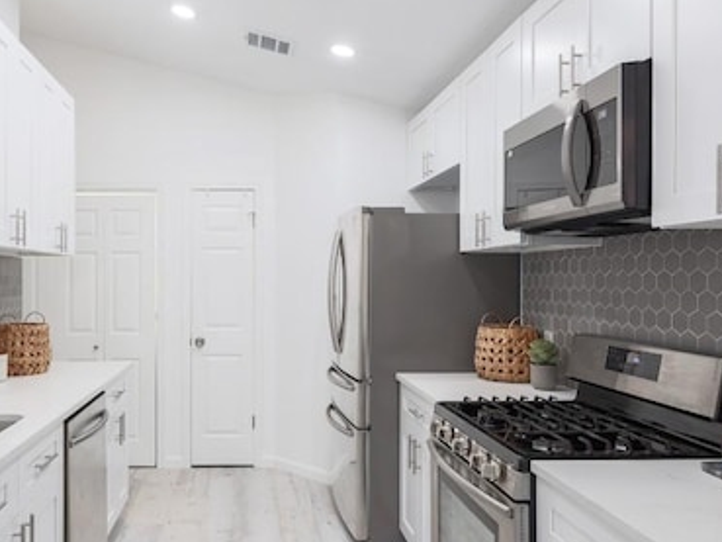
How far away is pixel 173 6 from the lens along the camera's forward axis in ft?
12.3

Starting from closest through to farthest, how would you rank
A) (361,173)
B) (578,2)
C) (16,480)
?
(16,480) → (578,2) → (361,173)

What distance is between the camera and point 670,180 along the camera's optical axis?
5.87 feet

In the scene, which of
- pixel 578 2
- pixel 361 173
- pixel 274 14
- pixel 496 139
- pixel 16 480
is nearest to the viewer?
pixel 16 480

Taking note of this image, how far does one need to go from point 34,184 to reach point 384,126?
99.2 inches

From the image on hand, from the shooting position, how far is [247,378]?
189 inches

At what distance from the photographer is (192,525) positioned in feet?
11.6

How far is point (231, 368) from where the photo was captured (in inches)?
189

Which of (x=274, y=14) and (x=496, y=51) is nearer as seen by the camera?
(x=496, y=51)

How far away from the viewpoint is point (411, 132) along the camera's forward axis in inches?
175

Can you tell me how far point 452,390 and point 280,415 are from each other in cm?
223

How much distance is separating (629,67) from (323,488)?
10.9ft

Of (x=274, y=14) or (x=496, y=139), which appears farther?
(x=274, y=14)

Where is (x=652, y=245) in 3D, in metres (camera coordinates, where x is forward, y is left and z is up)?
(2.42, -1.00, 0.08)

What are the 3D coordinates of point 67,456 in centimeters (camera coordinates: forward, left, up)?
(227, 110, -69)

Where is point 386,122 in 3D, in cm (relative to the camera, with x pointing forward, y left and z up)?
(469, -16, 103)

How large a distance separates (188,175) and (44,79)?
5.76 ft

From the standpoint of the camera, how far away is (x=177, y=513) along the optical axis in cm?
371

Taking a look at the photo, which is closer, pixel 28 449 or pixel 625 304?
pixel 28 449

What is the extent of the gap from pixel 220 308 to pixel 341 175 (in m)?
1.33

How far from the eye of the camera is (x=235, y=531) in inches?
137

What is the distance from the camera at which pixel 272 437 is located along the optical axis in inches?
189

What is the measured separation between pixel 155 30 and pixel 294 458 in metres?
3.07
